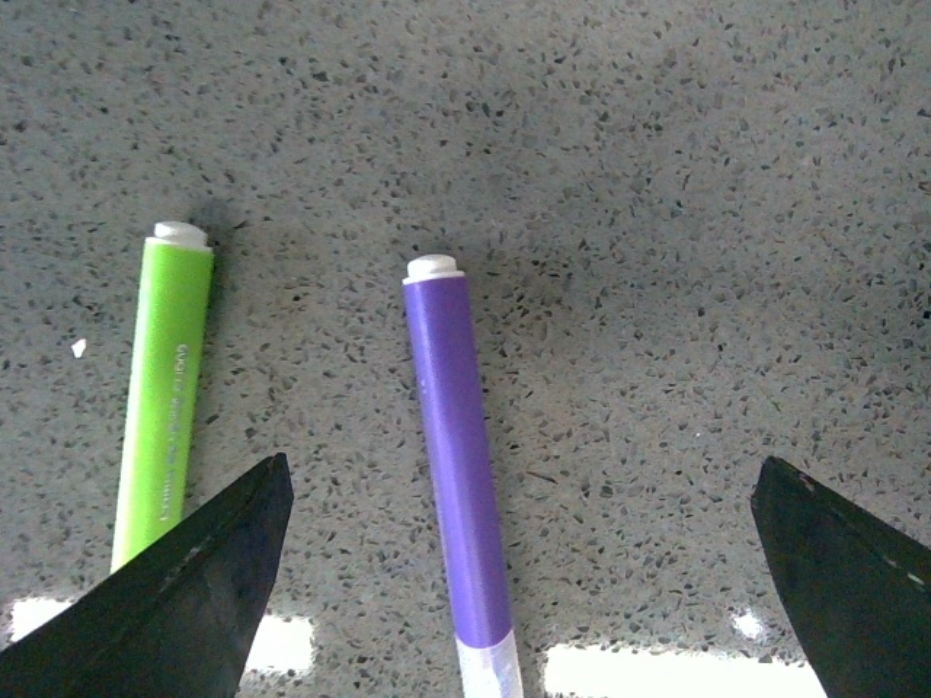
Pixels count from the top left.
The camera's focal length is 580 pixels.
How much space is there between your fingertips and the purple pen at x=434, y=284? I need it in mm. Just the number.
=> 53
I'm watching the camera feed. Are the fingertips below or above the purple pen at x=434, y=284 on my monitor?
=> below
